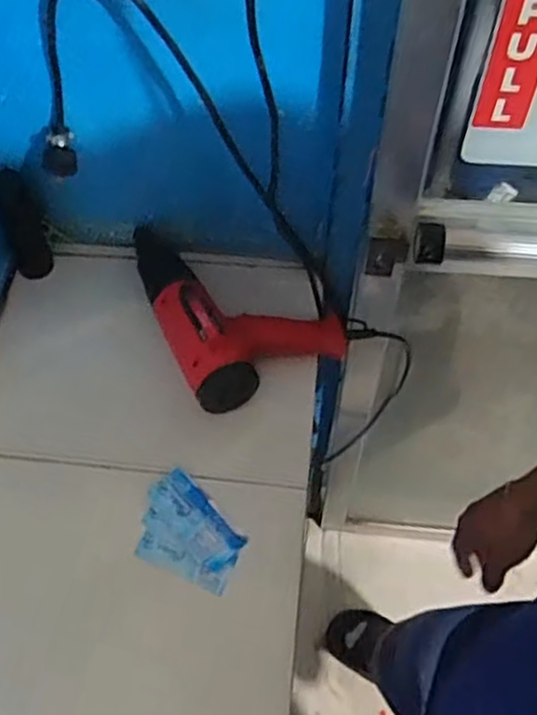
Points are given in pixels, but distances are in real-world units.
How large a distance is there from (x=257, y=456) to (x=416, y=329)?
1.162 meters

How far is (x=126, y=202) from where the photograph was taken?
2.905 feet

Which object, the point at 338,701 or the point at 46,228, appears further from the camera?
the point at 338,701

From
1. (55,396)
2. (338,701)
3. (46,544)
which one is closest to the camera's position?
(46,544)

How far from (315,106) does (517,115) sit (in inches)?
7.74

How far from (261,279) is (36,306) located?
0.285m

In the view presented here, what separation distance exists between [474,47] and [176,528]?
1.330 meters

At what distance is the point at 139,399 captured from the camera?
85.3 cm

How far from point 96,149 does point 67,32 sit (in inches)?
5.91

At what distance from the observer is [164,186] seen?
86.3 cm

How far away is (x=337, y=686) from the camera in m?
1.425

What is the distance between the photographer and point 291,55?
697 mm

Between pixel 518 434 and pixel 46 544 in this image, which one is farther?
pixel 518 434

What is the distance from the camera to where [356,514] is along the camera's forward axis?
1536 millimetres

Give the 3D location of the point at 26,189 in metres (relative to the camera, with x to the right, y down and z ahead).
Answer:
(-0.289, -0.201, 0.859)

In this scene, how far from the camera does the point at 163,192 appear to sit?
0.871 m

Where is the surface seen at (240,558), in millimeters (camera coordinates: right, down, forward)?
(-29, 199, 742)

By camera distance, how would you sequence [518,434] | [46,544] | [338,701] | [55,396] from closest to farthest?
[46,544], [55,396], [338,701], [518,434]

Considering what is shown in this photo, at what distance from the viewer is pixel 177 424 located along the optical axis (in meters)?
0.832

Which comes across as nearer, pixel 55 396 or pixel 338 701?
pixel 55 396

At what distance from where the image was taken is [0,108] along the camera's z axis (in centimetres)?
77.8

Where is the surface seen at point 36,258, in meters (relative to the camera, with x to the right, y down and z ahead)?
(-0.296, -0.126, 0.923)

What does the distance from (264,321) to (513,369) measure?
118.6cm
